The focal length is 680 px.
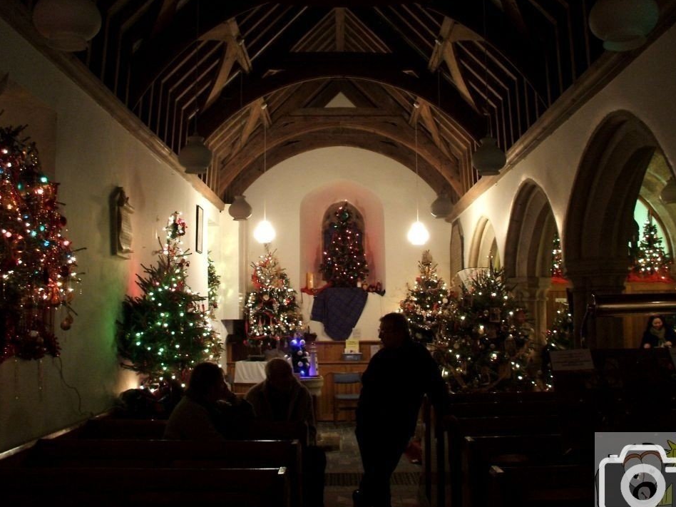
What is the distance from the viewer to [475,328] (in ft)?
23.8

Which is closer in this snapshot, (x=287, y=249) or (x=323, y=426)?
(x=323, y=426)

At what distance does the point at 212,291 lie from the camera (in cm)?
1143

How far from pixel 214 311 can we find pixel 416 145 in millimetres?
4625

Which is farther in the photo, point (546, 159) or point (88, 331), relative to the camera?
point (546, 159)

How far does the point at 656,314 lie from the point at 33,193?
13.0 feet

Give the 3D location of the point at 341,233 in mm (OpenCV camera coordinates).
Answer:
(63, -388, 13173)

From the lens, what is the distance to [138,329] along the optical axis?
643cm

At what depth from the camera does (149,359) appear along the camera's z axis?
6.38 metres

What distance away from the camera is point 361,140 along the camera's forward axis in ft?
43.3

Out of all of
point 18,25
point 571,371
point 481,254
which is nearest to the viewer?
point 571,371

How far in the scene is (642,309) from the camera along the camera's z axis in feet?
12.7

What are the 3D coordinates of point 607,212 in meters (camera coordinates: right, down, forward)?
(2.62, -0.40, 6.56)

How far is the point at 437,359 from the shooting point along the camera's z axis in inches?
309

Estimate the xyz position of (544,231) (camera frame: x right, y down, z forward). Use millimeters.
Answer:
(2731, -293, 8953)

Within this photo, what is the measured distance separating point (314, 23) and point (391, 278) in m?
5.48

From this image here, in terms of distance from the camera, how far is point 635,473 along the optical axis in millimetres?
2446

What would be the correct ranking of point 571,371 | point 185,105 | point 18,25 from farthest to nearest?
point 185,105
point 18,25
point 571,371

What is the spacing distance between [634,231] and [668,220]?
693 mm

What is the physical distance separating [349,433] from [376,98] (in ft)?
19.6

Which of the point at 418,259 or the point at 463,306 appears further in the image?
the point at 418,259

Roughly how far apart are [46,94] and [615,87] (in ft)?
14.3

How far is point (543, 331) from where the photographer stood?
9.09 metres
